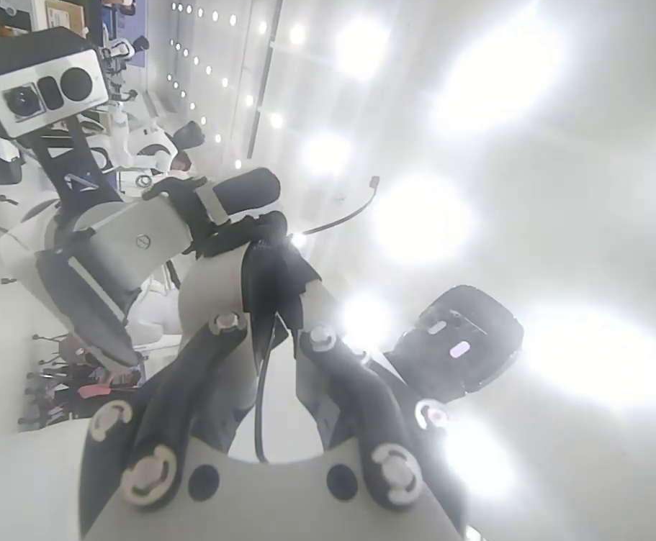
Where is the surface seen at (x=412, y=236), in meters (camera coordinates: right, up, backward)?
(0.962, 0.432, -4.049)

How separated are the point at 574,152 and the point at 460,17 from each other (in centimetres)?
187.5

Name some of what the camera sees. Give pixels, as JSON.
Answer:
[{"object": "thin black zip tie", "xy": [343, 219]}]

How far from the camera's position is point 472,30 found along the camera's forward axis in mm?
3443

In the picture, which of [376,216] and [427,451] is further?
[376,216]

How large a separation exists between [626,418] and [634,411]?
0.085 meters

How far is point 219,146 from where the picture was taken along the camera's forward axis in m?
6.104

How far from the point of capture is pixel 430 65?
373.0 centimetres

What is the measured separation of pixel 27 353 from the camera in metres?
2.821

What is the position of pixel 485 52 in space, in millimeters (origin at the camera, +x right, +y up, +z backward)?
(1533, 2206, -3381)

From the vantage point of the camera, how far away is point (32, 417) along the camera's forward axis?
110.95 inches

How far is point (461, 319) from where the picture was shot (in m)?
0.633

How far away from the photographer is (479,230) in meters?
3.552

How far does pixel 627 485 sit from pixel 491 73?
12.239ft

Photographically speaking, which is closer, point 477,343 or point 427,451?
point 427,451

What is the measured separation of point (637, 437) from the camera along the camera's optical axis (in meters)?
2.979

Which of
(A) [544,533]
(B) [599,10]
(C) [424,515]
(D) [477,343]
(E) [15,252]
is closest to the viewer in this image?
(C) [424,515]

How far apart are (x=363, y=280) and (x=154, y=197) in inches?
177.62
